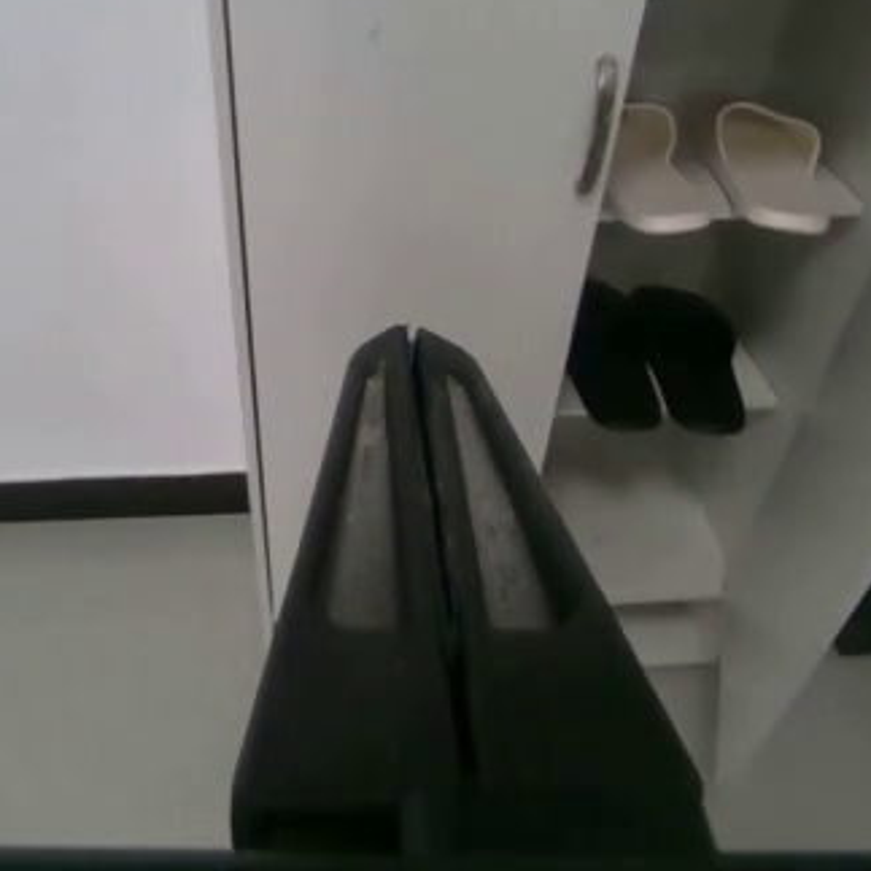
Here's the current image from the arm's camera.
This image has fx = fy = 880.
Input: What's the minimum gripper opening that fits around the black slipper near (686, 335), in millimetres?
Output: 101 mm
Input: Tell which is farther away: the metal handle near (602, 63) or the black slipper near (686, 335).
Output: the black slipper
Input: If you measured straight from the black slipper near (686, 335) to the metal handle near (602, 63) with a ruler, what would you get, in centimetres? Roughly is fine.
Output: 47 cm
